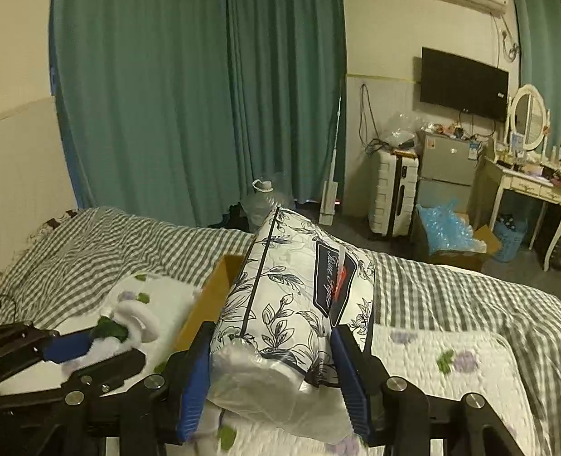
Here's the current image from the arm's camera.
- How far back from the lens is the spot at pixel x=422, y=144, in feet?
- ~5.1 feet.
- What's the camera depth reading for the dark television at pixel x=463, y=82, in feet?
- ~4.9 feet.
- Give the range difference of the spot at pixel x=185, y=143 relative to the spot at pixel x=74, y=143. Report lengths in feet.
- ~2.7 feet.
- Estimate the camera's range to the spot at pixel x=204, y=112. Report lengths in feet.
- ~5.9 feet.
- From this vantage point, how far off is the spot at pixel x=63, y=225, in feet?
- ~2.5 feet.
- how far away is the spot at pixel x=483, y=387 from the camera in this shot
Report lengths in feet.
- ~0.9 feet.
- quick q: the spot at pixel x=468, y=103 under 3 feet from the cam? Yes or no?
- No.
